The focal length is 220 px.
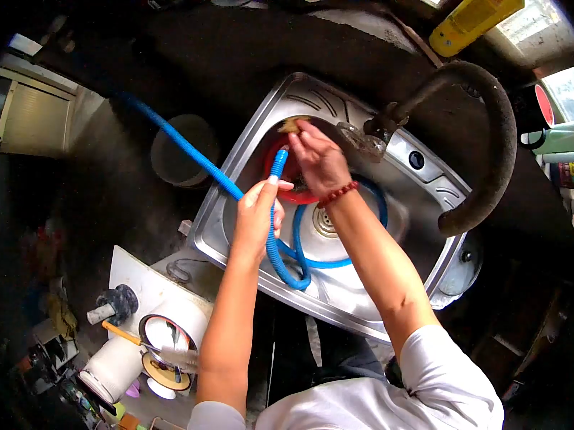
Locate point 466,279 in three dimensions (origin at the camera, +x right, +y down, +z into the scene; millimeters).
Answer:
(764, 273, 677)

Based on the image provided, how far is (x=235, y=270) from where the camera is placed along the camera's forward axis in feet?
0.942

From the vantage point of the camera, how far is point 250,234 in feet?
0.952

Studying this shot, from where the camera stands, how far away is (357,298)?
54.3 cm

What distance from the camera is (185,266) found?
0.756 metres

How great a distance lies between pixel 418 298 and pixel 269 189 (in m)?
0.278

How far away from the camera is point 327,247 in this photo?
587 mm

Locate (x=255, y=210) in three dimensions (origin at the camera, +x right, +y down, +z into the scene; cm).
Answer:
(-4.2, -0.6, 29.9)

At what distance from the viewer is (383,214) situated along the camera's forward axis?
571 mm

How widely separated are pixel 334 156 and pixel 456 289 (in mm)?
855

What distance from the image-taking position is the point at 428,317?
0.244m

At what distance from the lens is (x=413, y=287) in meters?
0.281

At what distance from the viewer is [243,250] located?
0.288 metres

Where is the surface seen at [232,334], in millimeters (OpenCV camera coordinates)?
(-78, 167, 271)

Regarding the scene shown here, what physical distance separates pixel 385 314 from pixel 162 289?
591 mm
